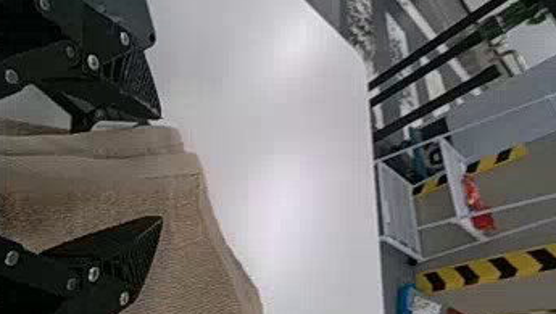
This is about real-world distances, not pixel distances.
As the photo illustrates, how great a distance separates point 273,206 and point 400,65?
1.825 m

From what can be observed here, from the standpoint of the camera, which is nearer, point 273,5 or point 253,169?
point 253,169

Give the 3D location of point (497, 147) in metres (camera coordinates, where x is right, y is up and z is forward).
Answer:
(1.338, 0.059, 2.093)

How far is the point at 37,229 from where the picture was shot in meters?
0.212

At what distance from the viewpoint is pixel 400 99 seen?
3.243 metres

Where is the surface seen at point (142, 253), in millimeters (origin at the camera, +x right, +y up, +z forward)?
(-69, -49, 177)

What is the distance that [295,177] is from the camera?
429 mm

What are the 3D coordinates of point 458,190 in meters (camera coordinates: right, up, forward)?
(0.948, -0.178, 1.804)

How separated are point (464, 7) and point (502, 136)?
8515mm

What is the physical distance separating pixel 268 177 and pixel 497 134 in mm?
2205

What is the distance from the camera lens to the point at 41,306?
0.128 m

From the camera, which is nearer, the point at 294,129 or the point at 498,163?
the point at 294,129

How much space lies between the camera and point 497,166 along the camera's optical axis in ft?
6.710

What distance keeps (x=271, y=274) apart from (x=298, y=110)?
9.47 inches

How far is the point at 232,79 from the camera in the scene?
429mm

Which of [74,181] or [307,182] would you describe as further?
[307,182]

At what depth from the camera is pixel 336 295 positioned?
388 mm

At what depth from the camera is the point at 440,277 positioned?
1.979 meters

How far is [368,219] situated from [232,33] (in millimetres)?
317

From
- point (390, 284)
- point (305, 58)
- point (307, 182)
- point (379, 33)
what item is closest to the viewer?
point (307, 182)

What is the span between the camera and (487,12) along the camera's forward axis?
1.713m

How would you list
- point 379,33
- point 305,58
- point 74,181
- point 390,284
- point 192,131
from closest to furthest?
point 74,181 → point 192,131 → point 305,58 → point 390,284 → point 379,33

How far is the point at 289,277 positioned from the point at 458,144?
7.506 feet
